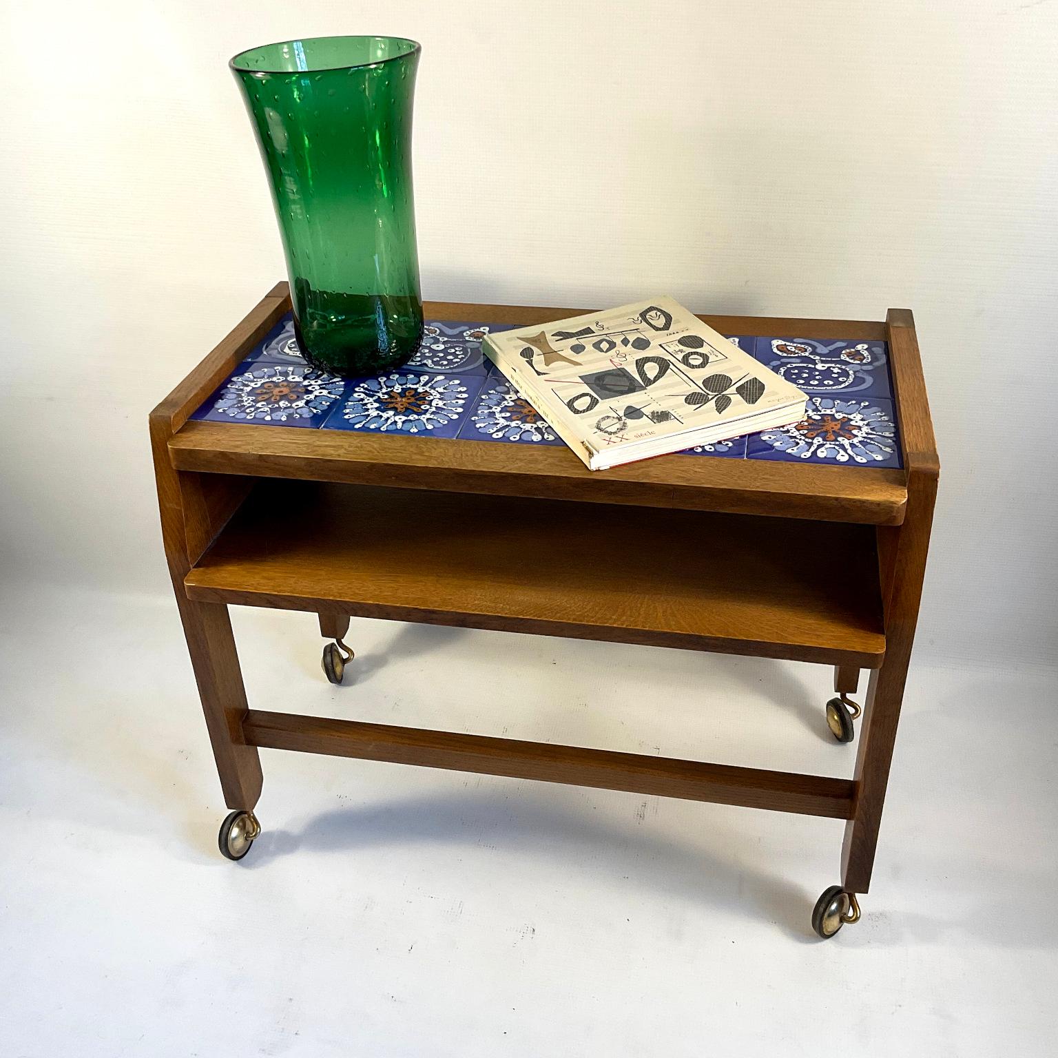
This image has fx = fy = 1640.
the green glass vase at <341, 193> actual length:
30 cm.
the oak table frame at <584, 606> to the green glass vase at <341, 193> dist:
42 cm.
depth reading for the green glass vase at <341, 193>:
145 cm.
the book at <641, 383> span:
29 cm.
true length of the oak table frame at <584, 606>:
67 cm.
